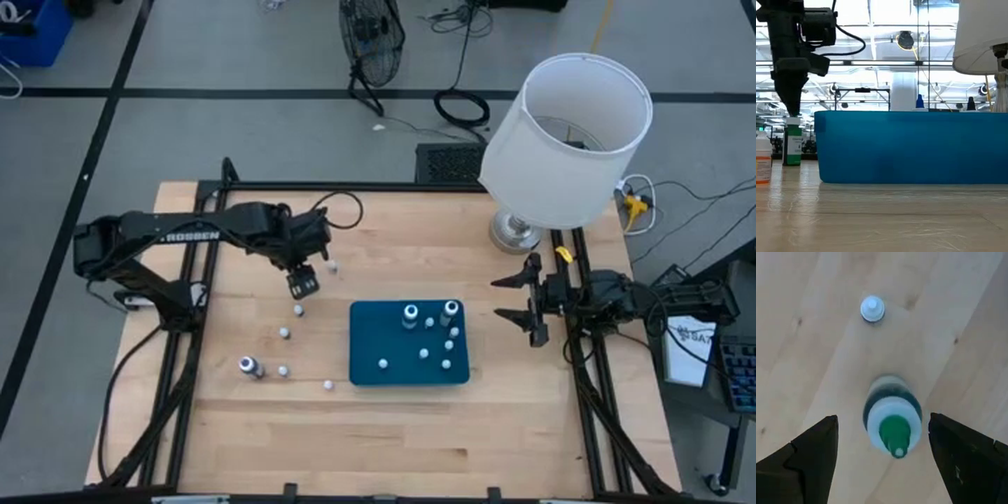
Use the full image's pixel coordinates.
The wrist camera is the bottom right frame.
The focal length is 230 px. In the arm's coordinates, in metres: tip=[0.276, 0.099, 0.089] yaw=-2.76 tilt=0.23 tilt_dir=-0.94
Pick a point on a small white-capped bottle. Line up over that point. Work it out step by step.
Small white-capped bottle: at (873, 309)
Where the gripper would land: (878, 389)
Gap right in the image ≈ -0.004 m
Gap up in the image ≈ 0.065 m
Image right, in the arm's axes = (cos(yaw), sin(yaw)) = (cos(-2.76), sin(-2.76)) = (-0.928, -0.372)
Image up, in the arm's axes = (-sin(yaw), cos(yaw)) = (0.372, -0.928)
Move = gap right * image right + gap up * image up = -0.004 * (-0.928, -0.372) + 0.065 * (0.372, -0.928) = (0.028, -0.059) m
Goal = tip + move = (0.276, 0.099) + (0.028, -0.059) = (0.304, 0.040) m
Distance to move = sqrt(0.028^2 + (-0.059)^2) = 0.065 m
Already lined up (within 0.02 m)? 0.065 >= 0.02, so no
